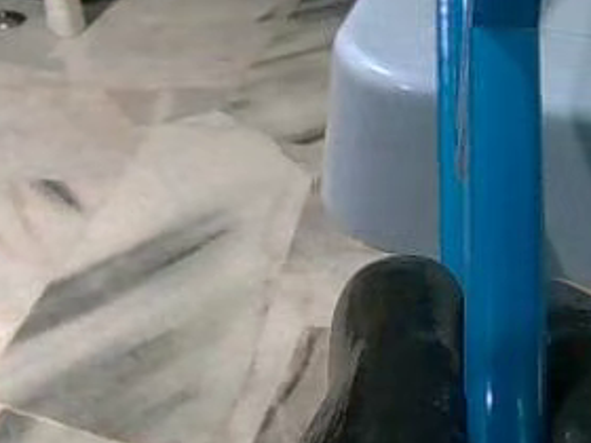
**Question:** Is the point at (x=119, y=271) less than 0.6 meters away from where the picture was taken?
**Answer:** No.

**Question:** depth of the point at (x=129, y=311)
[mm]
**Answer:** Around 1172 millimeters.

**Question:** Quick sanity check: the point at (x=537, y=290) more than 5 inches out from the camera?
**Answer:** No.

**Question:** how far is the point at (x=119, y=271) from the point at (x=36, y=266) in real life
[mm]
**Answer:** Around 115 millimeters.

